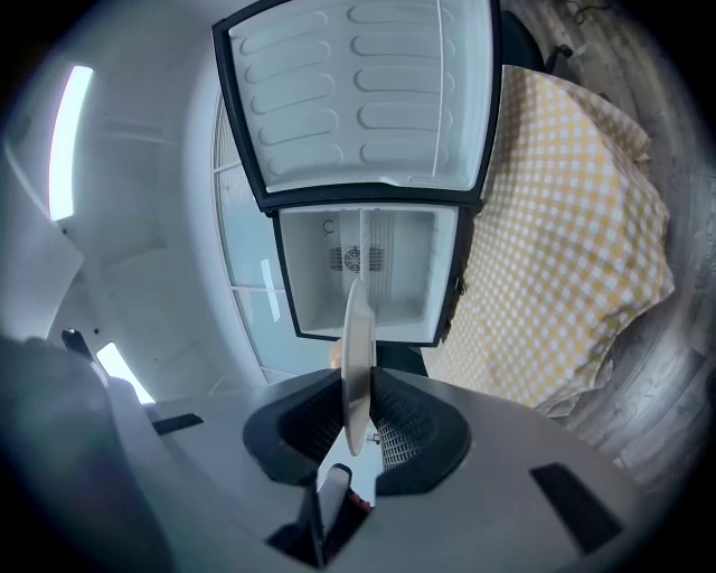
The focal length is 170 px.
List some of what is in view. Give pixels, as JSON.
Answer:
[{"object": "plate", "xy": [356, 337]}, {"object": "egg", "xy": [333, 355]}]

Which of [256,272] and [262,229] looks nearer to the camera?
[262,229]

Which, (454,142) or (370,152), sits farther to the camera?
(370,152)

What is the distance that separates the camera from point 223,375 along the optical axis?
7.013ft

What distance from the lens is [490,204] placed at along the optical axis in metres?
0.263

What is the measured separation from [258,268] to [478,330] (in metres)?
1.538

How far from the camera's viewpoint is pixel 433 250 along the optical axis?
47.9cm

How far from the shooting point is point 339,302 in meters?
0.677

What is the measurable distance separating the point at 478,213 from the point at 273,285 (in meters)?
1.476

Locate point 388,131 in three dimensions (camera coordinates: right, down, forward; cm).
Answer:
(4.8, -24.4, 20.8)

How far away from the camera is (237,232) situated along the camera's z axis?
1.243 meters

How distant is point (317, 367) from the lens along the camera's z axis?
5.588ft

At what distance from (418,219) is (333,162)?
0.358 m

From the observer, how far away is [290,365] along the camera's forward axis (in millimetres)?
1770

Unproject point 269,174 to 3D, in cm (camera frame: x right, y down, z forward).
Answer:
(-17.4, -22.1, 27.3)

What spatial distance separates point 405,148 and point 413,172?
0.138 ft

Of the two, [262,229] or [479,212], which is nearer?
[479,212]

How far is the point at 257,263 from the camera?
1.326m
